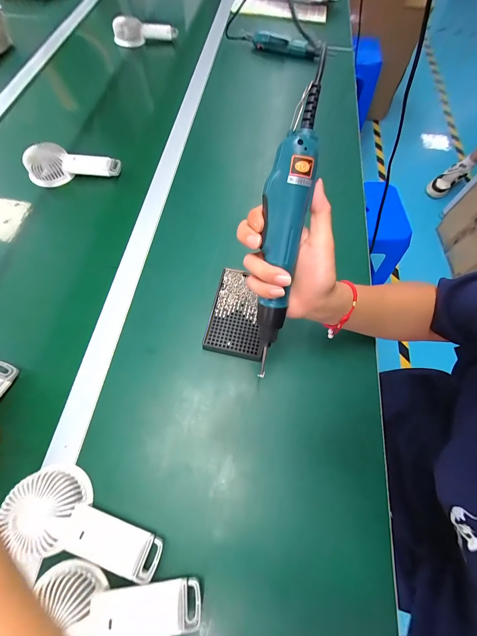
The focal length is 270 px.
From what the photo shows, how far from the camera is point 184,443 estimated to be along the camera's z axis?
0.94m

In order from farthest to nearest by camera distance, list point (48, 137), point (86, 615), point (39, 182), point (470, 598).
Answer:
1. point (48, 137)
2. point (39, 182)
3. point (86, 615)
4. point (470, 598)

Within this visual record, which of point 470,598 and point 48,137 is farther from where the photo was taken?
point 48,137

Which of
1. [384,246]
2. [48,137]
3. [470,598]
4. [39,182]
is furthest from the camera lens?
[48,137]

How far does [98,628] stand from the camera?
257 millimetres

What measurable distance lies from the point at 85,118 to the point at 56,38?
1.785 ft

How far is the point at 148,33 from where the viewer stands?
815 millimetres

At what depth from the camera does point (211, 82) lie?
962mm

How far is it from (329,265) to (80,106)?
2.08 meters

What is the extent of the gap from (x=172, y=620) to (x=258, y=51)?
1164 mm

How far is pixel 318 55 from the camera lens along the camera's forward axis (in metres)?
0.85

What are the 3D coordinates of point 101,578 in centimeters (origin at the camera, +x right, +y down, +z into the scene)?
(-15.0, 28.7, 29.5)

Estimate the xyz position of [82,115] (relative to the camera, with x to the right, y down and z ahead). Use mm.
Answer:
(-972, -1262, 1670)

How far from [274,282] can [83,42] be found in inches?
70.28

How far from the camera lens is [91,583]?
0.28 metres

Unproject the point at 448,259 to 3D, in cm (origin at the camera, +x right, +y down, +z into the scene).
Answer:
(100.0, -27.9, 127.8)

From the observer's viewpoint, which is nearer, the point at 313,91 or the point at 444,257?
the point at 313,91

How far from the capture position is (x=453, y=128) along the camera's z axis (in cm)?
188.2

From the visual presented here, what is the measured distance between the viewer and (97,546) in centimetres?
28.9

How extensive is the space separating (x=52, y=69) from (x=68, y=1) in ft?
0.99

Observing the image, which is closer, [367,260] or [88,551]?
[88,551]

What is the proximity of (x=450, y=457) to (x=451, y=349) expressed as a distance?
6.28 inches

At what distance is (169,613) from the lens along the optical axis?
270 mm
